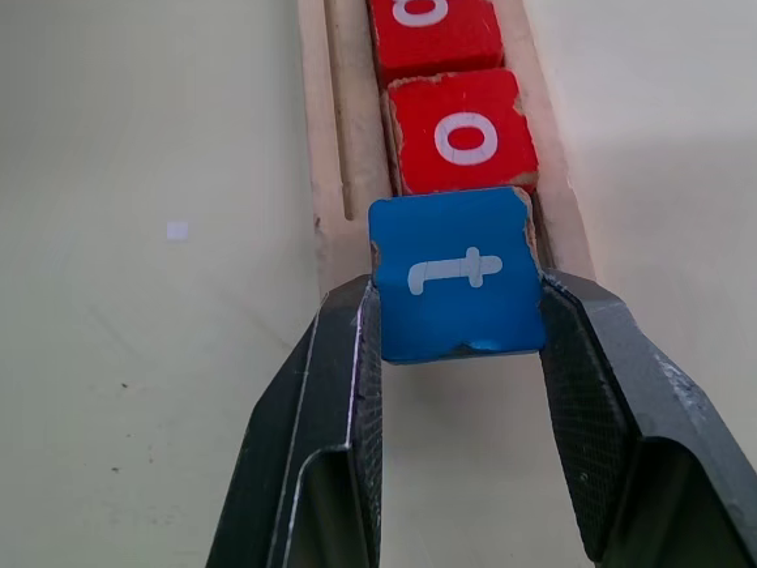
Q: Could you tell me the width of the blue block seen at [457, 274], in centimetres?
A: Around 3.0 centimetres across.
